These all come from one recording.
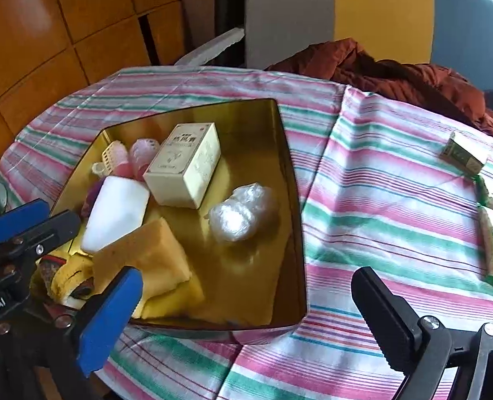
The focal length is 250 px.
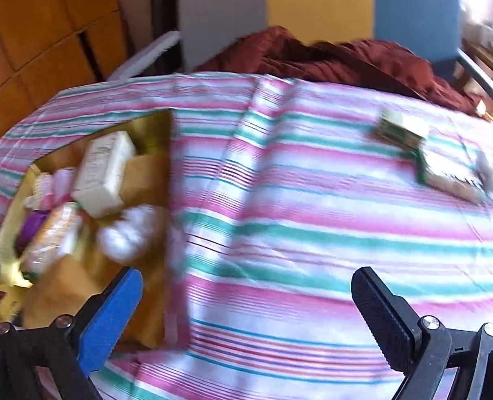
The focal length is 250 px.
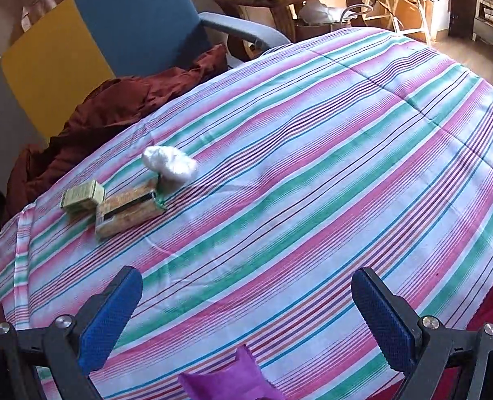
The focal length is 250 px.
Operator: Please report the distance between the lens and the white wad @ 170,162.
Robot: 0.279 m
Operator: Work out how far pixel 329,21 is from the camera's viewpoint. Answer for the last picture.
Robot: 0.738 m
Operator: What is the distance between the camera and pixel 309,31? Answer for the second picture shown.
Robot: 0.731 m
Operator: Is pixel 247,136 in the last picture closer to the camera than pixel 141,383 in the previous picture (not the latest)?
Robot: no
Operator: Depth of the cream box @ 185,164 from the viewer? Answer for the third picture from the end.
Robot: 0.250 m
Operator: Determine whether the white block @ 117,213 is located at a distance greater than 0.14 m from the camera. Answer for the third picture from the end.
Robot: yes
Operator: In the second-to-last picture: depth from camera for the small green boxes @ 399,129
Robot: 0.273 m
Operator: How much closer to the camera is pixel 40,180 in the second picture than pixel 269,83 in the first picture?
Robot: 0.153 m
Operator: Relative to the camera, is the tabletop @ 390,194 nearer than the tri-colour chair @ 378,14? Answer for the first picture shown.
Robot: yes
